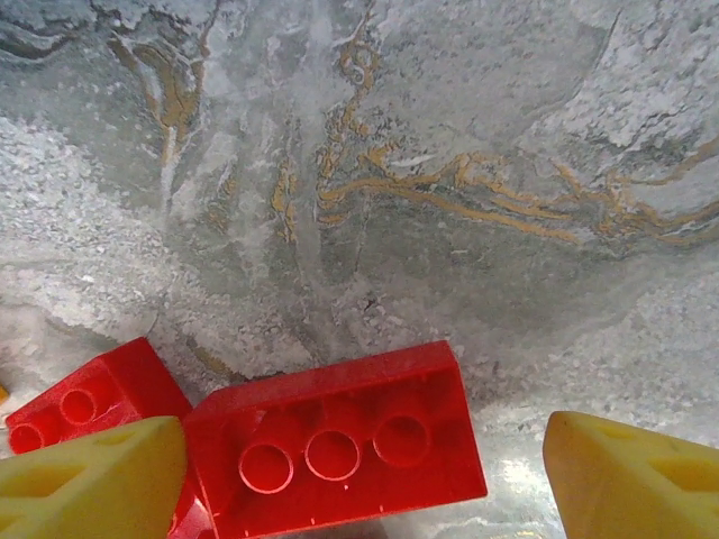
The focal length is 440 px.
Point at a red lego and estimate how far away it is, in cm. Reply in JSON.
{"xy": [361, 438], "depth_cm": 9.7}
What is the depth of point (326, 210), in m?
0.115
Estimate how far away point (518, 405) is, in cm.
11.6
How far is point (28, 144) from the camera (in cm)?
11.8
